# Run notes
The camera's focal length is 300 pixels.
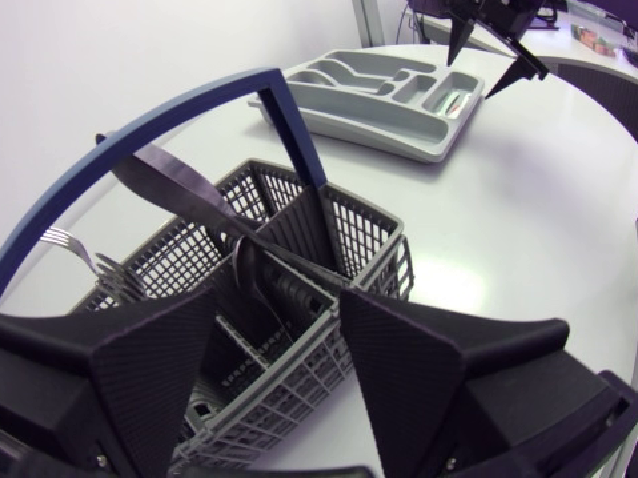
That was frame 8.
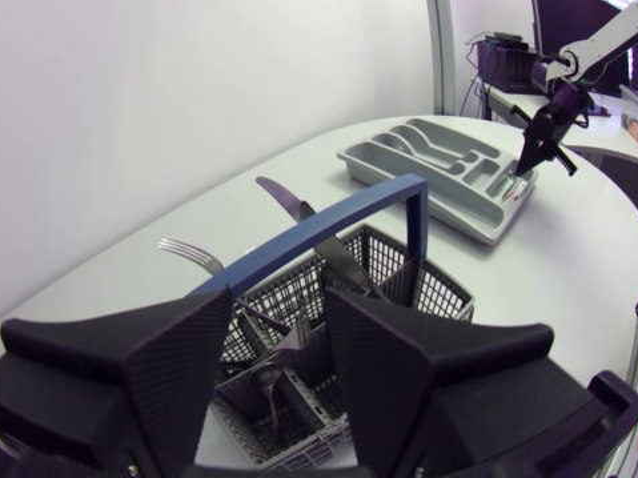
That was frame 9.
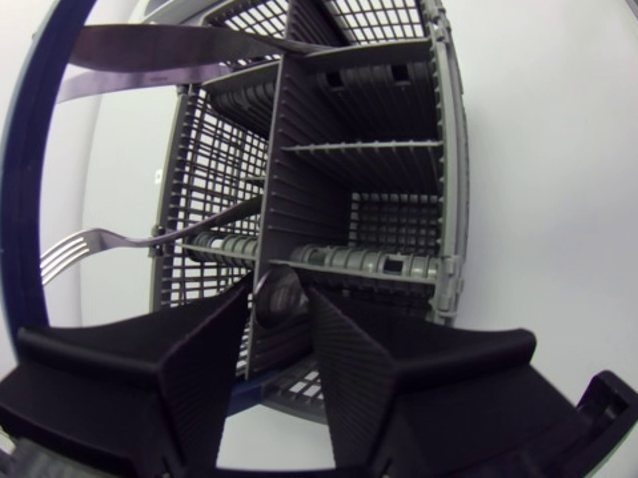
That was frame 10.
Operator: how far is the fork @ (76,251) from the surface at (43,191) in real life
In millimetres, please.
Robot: 456 millimeters
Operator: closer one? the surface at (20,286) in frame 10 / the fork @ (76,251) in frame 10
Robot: the surface at (20,286) in frame 10
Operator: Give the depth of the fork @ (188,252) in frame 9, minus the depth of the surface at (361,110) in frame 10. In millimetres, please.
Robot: 84 millimeters
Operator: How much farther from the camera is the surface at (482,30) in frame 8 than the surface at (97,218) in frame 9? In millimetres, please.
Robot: 239 millimeters
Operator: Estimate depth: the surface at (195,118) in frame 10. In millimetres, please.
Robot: 162 millimeters
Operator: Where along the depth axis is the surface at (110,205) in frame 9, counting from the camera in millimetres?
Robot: 538 millimeters
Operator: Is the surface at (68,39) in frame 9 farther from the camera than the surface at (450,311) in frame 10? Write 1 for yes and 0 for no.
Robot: 1
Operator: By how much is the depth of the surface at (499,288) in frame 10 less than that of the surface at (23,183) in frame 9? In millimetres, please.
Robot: 188 millimeters
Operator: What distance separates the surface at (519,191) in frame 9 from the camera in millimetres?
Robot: 511 millimeters
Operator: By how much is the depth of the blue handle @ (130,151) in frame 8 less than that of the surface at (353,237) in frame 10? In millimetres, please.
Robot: 118 millimeters
